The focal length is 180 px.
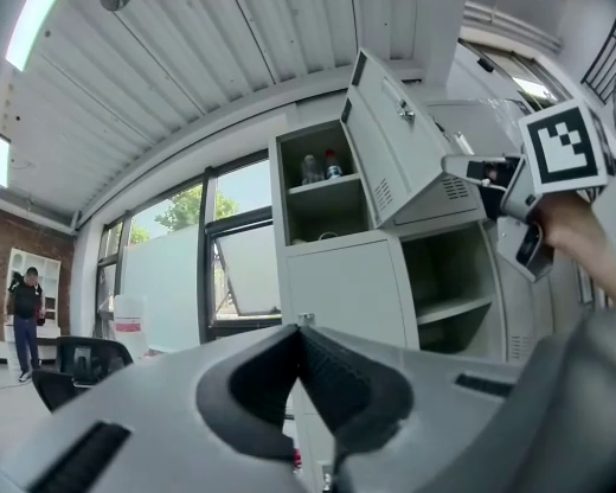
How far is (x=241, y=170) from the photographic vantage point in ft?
5.310

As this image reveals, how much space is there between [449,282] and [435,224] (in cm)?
36.4

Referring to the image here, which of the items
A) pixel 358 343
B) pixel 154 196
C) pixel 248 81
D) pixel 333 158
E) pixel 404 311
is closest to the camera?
pixel 358 343

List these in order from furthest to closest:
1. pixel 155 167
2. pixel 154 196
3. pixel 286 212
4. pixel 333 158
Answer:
pixel 154 196 → pixel 155 167 → pixel 333 158 → pixel 286 212

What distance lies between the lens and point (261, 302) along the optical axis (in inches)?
56.78

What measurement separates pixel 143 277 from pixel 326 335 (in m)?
2.441

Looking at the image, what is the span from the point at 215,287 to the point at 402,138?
1.572 meters

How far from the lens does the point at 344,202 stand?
0.647m

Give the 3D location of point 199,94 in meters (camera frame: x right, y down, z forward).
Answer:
(-0.910, -1.285, 1.061)

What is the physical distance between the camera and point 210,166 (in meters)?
1.571

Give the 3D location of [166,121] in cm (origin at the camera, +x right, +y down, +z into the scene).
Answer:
(-134.4, -118.3, 118.5)

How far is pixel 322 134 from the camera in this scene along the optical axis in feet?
1.930

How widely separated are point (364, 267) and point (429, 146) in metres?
0.286

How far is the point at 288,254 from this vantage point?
0.466 m

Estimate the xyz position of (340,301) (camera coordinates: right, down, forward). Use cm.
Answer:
(7.7, 13.1, 41.2)

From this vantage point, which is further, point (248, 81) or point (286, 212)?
point (248, 81)

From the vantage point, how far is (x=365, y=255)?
0.424 metres

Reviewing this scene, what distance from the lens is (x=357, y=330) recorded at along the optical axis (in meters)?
0.390

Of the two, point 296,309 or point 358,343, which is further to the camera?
point 296,309

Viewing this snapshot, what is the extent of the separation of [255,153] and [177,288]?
151.5 centimetres

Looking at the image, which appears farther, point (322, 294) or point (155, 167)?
point (155, 167)

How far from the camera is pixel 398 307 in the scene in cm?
38.0

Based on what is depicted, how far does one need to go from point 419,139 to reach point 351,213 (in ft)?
1.612
